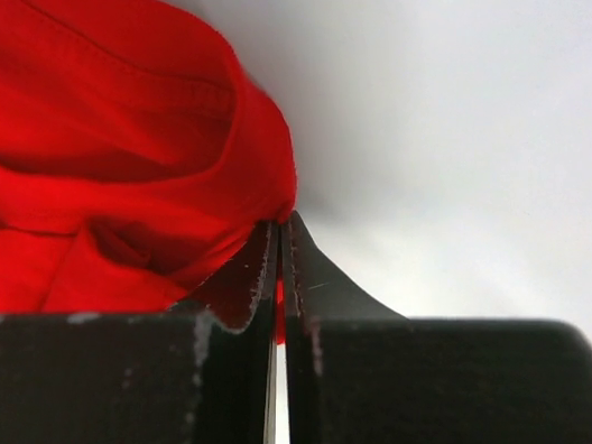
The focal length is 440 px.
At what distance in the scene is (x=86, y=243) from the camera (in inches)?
7.44

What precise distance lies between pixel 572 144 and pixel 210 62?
125 mm

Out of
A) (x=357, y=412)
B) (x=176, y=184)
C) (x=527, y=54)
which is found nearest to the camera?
(x=357, y=412)

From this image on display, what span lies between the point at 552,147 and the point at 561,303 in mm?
78

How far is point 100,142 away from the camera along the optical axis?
6.71 inches

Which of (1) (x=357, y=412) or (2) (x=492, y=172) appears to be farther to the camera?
(2) (x=492, y=172)

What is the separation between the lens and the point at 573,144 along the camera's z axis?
144 millimetres

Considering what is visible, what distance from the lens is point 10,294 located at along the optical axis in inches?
8.03

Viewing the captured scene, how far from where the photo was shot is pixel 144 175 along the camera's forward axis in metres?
0.17

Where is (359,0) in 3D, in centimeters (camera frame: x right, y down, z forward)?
(1.8, -6.4, 12.2)

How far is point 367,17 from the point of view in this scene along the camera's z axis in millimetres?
125

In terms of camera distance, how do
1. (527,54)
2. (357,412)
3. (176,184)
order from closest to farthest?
(357,412), (527,54), (176,184)

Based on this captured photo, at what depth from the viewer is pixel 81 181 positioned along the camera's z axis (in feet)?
0.57

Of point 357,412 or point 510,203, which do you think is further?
point 510,203

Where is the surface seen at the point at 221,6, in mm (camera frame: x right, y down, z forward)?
(-22, -65, 126)

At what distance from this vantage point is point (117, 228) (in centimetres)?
19.0

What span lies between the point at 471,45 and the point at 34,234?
197 millimetres

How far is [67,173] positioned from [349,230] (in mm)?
120

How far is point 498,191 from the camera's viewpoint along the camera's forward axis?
156 mm

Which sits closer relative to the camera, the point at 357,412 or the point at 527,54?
the point at 357,412

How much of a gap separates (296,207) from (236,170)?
0.03m

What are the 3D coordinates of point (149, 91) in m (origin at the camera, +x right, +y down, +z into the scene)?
(-0.054, -0.049, 0.157)

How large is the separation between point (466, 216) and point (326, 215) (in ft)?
0.17
